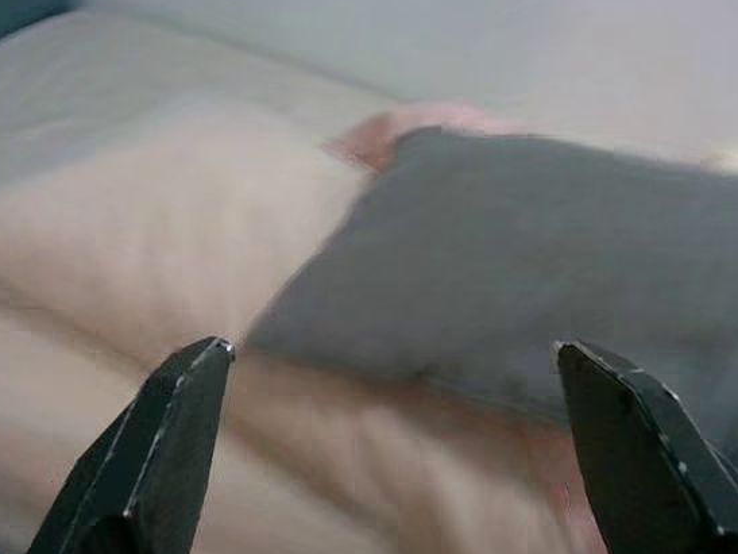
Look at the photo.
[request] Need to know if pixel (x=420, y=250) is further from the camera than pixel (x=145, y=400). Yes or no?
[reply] yes
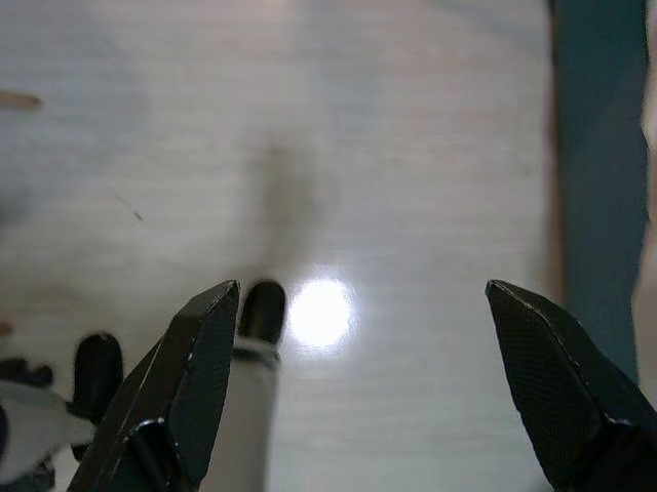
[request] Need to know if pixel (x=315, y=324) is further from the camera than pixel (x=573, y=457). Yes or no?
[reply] yes
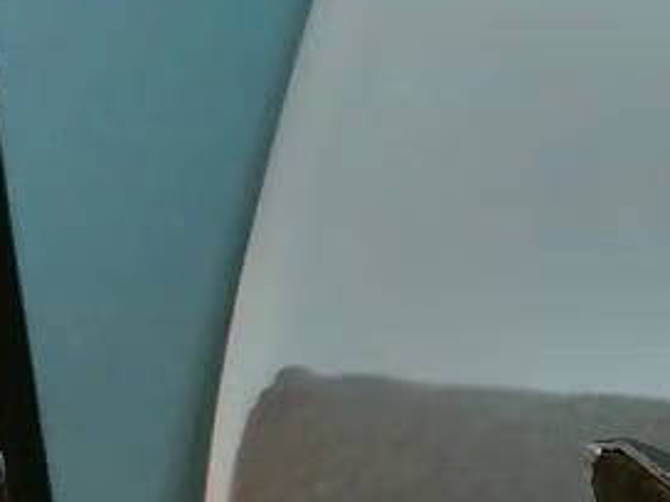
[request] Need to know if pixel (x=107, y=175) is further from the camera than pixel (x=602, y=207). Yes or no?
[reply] yes
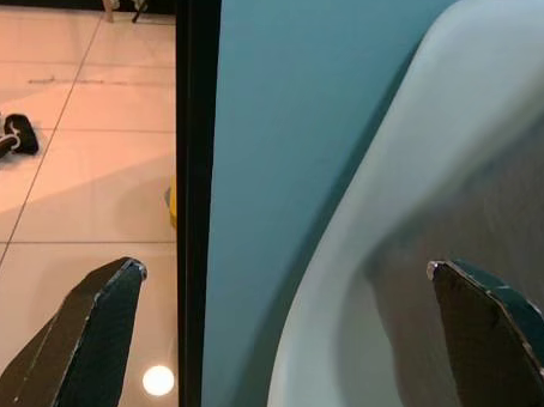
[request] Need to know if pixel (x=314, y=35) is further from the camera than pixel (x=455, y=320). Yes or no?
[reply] yes
